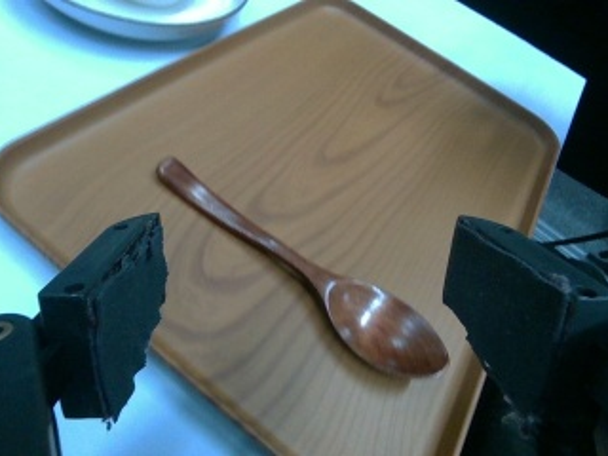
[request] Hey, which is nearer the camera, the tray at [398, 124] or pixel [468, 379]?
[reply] pixel [468, 379]
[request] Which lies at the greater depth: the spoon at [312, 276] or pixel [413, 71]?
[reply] pixel [413, 71]
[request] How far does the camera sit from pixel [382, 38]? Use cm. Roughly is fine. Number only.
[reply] 42
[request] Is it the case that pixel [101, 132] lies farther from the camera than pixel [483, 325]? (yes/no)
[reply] yes
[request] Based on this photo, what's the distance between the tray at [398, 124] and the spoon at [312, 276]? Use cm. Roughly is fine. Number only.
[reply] 18
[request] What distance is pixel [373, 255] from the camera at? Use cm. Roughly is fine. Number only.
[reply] 25
